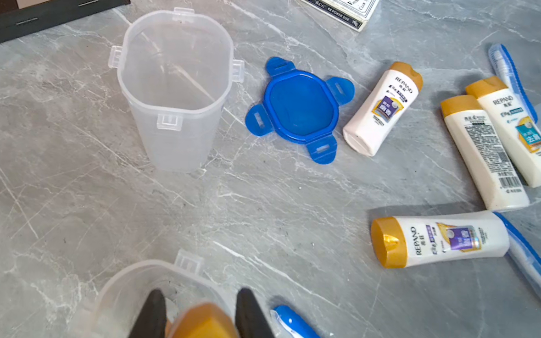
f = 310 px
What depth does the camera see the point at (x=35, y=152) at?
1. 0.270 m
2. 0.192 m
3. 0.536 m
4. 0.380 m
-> 1. 0.270 m
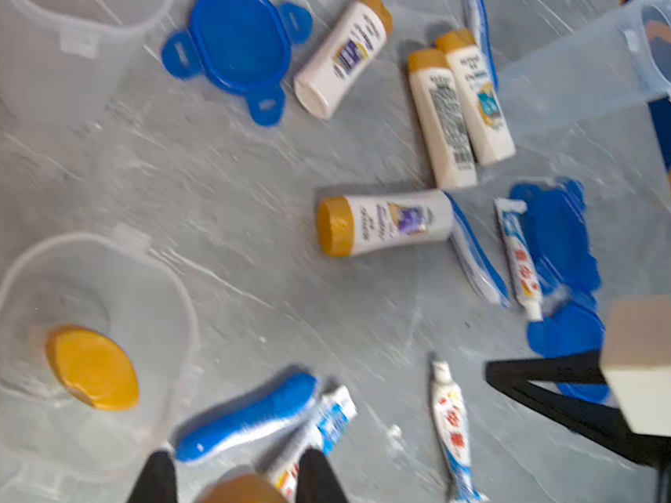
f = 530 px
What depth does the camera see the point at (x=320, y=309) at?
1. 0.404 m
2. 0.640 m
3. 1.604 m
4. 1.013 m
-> 1. 0.404 m
